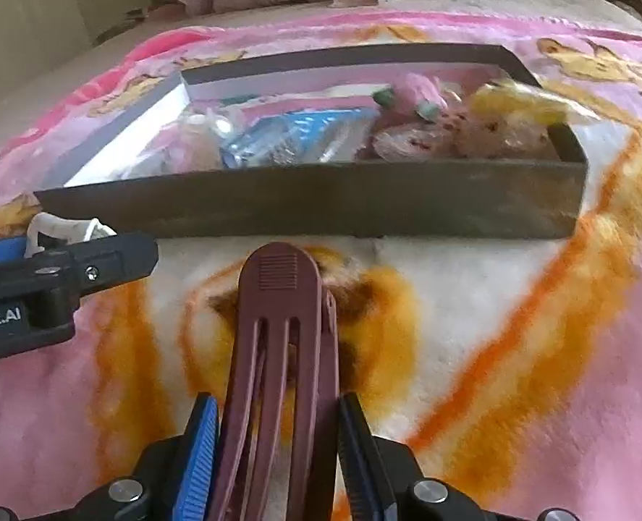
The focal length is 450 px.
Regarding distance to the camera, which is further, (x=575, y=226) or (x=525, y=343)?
(x=575, y=226)

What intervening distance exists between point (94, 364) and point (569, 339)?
7.45 inches

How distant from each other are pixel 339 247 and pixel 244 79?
10.49 inches

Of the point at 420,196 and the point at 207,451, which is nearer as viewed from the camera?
the point at 207,451

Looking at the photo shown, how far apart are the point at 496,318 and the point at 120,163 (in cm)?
28.7

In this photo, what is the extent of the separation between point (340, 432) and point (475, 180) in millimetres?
122

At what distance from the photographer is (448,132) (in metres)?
0.220

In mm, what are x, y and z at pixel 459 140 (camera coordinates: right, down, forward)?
(71, -61, 213)

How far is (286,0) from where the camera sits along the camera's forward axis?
3.868 ft

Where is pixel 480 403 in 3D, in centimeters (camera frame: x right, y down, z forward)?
(5.2, 4.5, 13.1)

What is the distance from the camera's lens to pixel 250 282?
128mm

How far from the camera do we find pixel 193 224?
0.726ft

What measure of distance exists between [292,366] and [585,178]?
0.480ft

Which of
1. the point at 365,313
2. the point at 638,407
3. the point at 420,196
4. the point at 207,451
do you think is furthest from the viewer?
the point at 420,196

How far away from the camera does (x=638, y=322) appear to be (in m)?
0.135

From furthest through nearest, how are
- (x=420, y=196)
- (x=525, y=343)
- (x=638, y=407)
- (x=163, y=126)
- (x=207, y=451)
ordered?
1. (x=163, y=126)
2. (x=420, y=196)
3. (x=525, y=343)
4. (x=638, y=407)
5. (x=207, y=451)

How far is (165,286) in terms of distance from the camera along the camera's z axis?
19.5cm

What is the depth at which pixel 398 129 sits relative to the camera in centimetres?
22.2

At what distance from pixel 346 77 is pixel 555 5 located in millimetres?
854

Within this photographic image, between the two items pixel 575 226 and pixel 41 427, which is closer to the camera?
pixel 41 427

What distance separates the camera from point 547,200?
0.175 m

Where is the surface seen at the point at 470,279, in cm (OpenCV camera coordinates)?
(6.0, 0.7, 17.1)

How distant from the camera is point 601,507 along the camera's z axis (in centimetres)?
9.4
